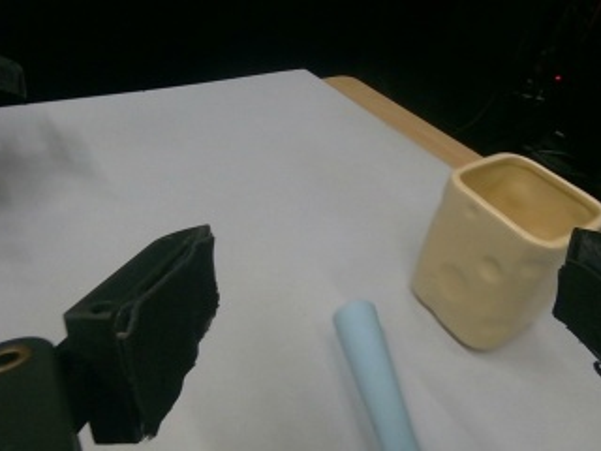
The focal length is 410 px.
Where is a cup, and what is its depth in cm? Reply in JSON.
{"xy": [500, 248], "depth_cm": 23.9}
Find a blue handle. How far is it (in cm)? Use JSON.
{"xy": [374, 374], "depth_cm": 25.1}
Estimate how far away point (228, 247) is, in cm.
33.6
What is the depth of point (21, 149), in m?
0.389
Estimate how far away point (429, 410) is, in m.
0.256
